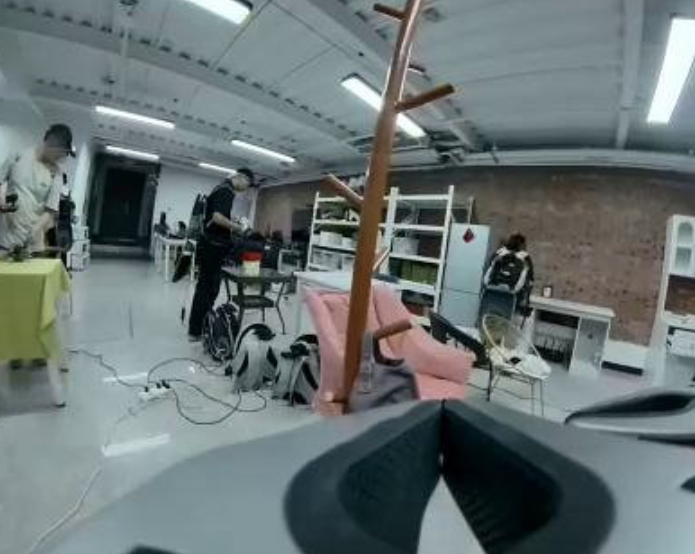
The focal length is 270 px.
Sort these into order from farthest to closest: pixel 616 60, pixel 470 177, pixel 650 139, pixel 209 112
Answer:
pixel 209 112
pixel 470 177
pixel 650 139
pixel 616 60

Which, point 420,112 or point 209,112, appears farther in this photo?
point 209,112

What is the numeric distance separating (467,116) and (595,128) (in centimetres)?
146.3

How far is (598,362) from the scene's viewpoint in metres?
1.856

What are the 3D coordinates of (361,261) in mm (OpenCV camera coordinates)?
(20, -23, 419)

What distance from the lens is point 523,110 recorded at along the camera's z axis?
2110 mm

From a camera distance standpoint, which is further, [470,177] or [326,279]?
[470,177]

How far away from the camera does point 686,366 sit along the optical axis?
1.069m

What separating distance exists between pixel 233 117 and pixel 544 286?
4958mm

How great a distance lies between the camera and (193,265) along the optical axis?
15.898 feet

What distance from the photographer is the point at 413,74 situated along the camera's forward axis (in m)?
2.065

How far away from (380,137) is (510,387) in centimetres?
228.5

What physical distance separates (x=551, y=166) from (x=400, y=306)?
9.022ft

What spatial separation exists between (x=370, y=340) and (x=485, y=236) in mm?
2697

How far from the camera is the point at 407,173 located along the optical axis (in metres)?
4.098

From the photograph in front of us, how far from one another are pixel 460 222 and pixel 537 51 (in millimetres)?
2319

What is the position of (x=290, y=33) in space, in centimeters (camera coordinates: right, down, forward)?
(-63.4, -201.8, 191.5)

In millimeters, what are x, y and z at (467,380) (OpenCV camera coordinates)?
(553, 517, 1184)

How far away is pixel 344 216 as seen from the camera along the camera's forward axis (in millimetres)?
4560

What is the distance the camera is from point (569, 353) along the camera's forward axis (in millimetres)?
2304

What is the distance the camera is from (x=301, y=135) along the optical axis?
4239 mm

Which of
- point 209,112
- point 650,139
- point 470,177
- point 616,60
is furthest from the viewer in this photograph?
point 209,112

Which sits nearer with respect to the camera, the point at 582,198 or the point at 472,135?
the point at 582,198
